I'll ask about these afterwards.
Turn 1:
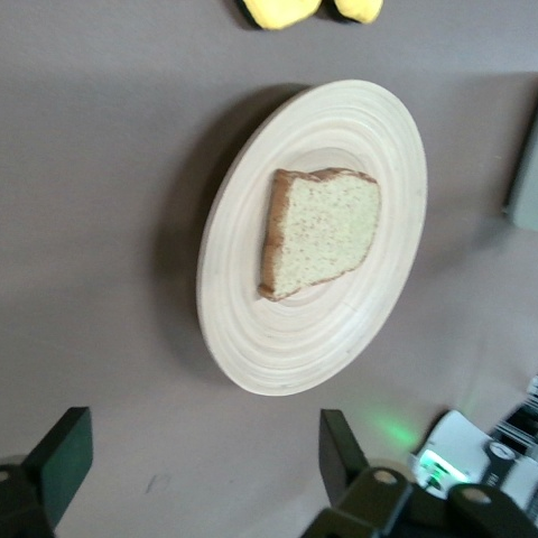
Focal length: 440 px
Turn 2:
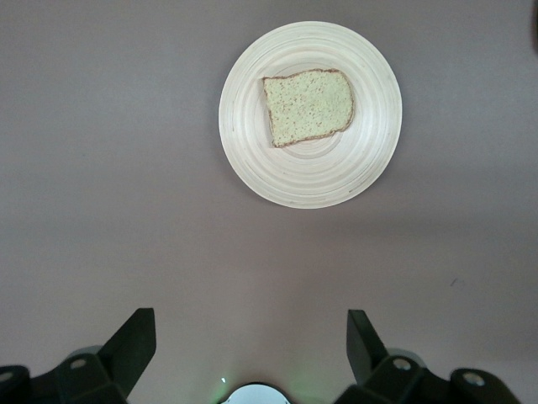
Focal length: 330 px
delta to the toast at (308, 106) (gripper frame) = Right: 3 inches, up: 8 inches, forward: 16 inches.
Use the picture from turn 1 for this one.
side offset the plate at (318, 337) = Right: 4 inches.
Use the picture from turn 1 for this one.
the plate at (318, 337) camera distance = 18 inches.
